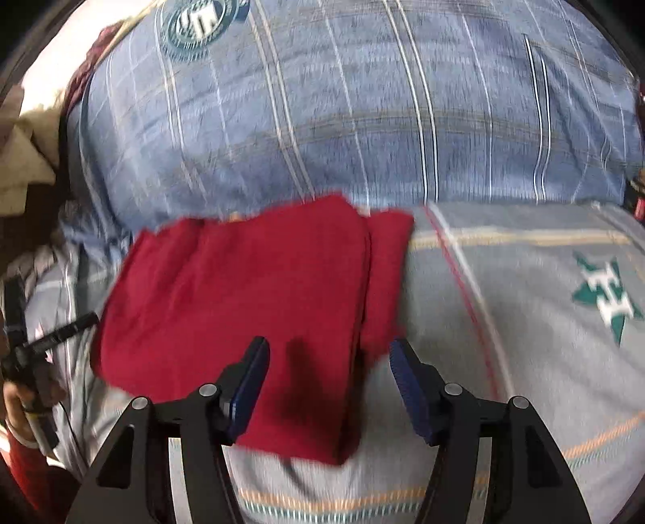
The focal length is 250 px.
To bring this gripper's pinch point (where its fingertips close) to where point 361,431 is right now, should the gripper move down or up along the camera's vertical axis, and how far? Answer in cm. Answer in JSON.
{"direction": "down", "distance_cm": 6.4}

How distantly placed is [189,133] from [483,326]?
0.394m

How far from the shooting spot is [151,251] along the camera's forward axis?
29.3cm

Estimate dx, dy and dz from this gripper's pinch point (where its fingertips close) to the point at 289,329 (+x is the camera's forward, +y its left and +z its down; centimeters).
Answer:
(4.1, 2.7, 0.2)

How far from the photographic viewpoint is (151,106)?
23.9cm

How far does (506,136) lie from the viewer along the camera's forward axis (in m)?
0.188

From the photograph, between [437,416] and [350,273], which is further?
[350,273]

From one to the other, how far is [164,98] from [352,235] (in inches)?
13.38

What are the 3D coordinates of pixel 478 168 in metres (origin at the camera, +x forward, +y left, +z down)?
(0.225, -0.174, -0.121)

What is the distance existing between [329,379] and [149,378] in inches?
6.64

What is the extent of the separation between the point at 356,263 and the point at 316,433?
0.397ft

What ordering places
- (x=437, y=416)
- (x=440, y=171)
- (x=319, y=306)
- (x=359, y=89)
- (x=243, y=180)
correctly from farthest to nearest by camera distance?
(x=243, y=180) → (x=440, y=171) → (x=359, y=89) → (x=319, y=306) → (x=437, y=416)

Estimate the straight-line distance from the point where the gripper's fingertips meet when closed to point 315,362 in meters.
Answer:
0.029

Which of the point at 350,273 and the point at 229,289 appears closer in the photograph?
the point at 350,273

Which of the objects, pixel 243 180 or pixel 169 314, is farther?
pixel 243 180

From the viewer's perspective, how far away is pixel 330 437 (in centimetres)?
12.1

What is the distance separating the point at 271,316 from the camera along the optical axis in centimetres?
18.0

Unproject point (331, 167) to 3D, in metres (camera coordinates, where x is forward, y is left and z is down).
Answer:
(0.270, -0.007, -0.124)

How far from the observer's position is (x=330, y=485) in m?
0.118

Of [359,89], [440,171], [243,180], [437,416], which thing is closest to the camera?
[437,416]

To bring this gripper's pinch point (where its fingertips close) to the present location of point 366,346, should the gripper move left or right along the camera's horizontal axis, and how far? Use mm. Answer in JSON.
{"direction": "right", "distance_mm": 24}

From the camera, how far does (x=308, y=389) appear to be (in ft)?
0.460

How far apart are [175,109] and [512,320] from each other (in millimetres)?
451

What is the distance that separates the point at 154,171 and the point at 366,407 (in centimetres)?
41.9

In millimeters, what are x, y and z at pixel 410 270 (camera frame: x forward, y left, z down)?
(209, -74, -3)

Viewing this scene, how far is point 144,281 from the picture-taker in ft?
0.848

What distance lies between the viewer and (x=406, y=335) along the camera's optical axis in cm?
17.3
